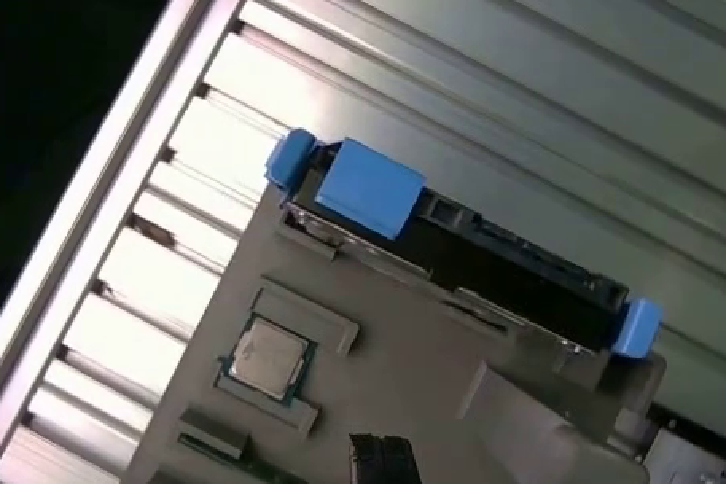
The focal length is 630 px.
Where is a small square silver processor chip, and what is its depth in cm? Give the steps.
Pixel: (269, 351)
Opposite edges: (239, 344), (299, 374)
Apparent size = √((299 − 239)² + (374 − 344)²) = 67 px
Real size ≈ 3.4 cm
Distance = focal length × real size ÷ apparent size = 630 × 3.4 ÷ 67 = 32.0 cm
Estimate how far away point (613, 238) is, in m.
0.339
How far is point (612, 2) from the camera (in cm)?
34.4
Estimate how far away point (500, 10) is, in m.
0.344
